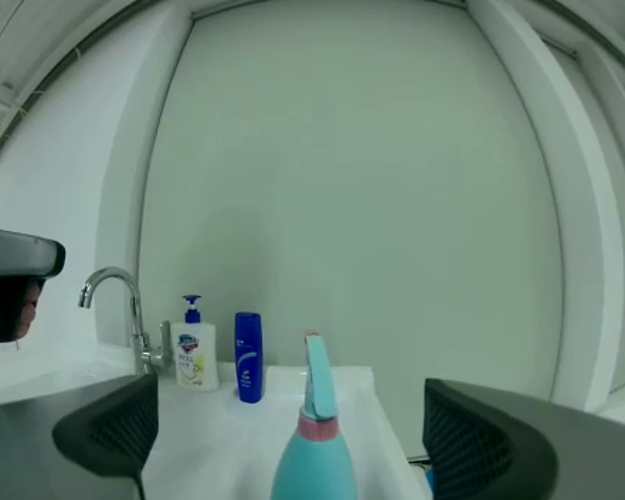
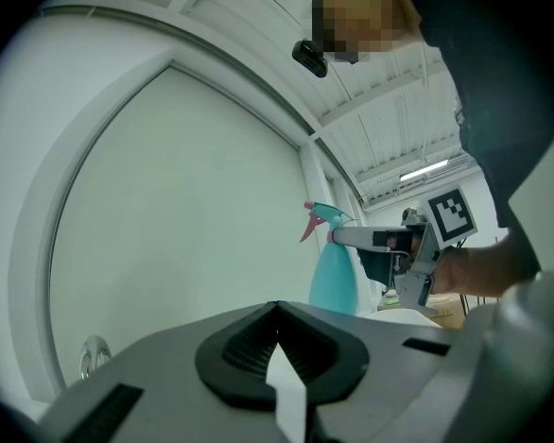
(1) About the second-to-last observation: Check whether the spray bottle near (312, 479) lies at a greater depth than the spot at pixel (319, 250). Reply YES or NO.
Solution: NO
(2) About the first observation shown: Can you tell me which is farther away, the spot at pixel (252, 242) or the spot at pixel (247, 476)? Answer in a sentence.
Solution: The spot at pixel (252, 242) is farther.
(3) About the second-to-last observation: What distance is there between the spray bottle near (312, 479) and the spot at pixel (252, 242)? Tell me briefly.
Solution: Close to 21.6 inches.
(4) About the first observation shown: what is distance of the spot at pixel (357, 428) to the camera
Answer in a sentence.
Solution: I'd say 10.8 inches.
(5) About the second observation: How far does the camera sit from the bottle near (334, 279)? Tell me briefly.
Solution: Close to 7.3 inches.
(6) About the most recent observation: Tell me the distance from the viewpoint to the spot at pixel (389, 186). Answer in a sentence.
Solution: The spot at pixel (389, 186) sits about 123.4 inches away.
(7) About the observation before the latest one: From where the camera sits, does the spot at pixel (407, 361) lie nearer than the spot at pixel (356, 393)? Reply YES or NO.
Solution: NO
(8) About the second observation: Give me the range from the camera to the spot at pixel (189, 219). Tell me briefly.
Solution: Roughly 19.5 inches from the viewpoint.
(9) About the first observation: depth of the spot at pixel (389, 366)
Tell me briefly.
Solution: Around 20.3 inches.
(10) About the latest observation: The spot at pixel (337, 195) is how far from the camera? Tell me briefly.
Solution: Depth: 90.1 inches.
